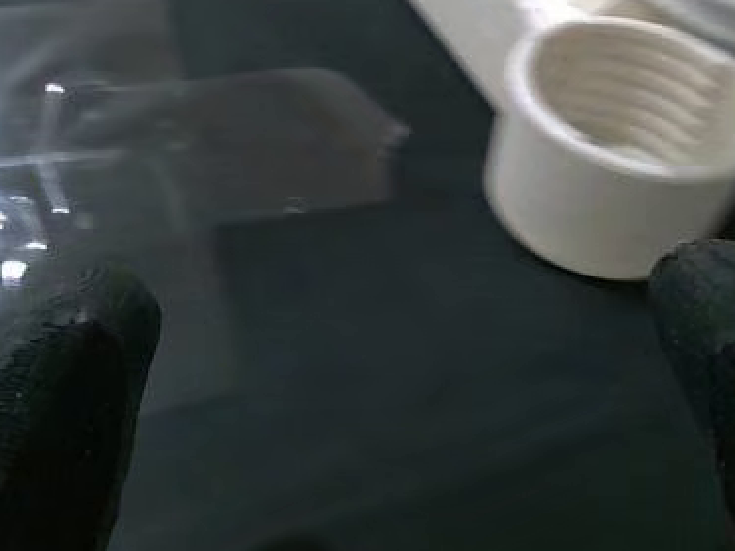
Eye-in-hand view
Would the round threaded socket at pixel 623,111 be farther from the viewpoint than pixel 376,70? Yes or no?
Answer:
no
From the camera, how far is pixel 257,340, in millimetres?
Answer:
Roughly 155 millimetres from the viewpoint.
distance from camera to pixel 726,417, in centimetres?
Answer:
Roughly 8.4 centimetres from the viewpoint.
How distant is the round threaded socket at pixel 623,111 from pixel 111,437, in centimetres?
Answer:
It comes to 13.4 centimetres.
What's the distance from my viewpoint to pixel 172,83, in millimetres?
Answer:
Its depth is about 202 millimetres.
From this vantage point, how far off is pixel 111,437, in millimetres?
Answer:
Estimated at 83 millimetres.
